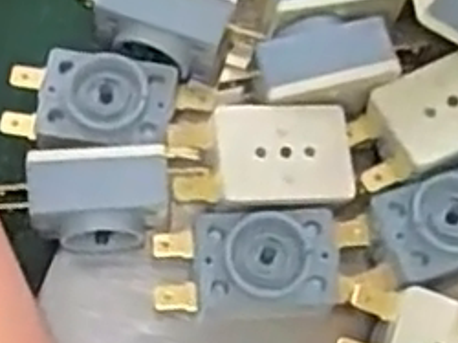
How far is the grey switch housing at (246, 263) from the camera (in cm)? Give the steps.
Edges: (152, 254), (338, 248)
Real span ≈ 5.0 cm
Span in the image = sqrt((338 - 152)^2 + (254 - 248)^2) = 186 px
Focal length ≈ 1030 px
Distance from the camera = focal length * real span / span in the image = 1030 * 5.0 / 186 = 27.7 cm
